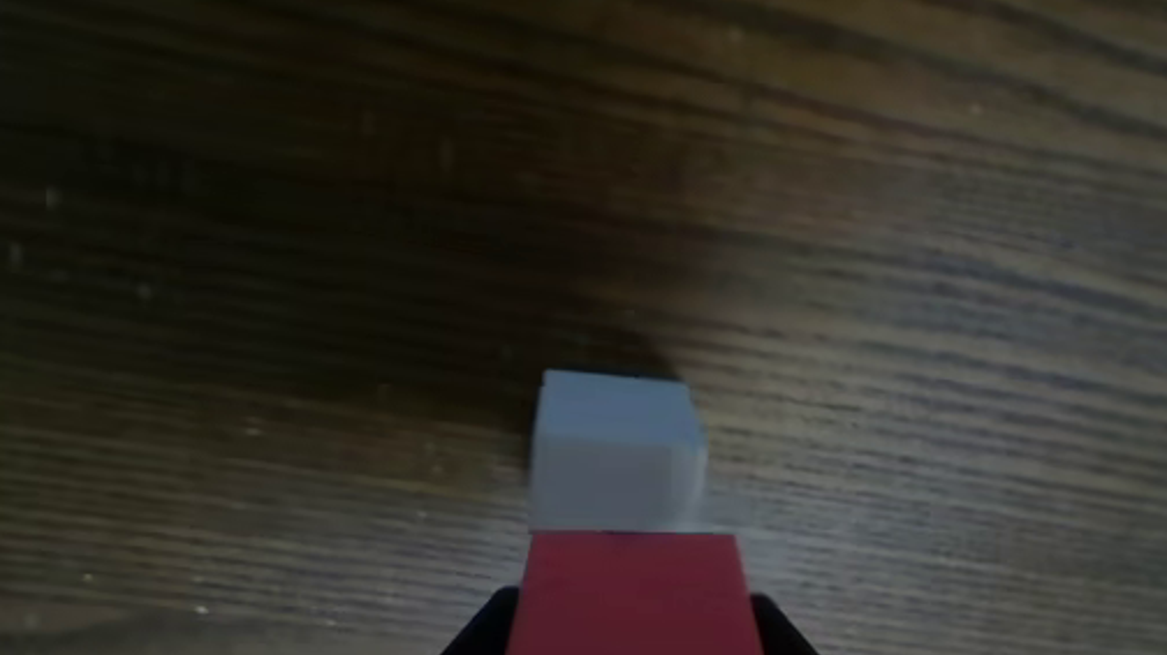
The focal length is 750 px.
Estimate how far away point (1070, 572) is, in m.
0.154
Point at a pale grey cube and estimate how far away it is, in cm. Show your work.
Pixel: (619, 452)
Edges: (532, 449), (705, 454)
Size in the image = √((705 - 532)² + (454 - 449)²) = 173 px
Physical size ≈ 2.6 cm
Distance = focal length × physical size / size in the image = 750 × 2.6 / 173 = 11.3 cm
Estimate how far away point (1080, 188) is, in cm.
12.8
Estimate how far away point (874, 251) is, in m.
0.130
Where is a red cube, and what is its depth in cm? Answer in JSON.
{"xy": [635, 635], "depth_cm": 8.2}
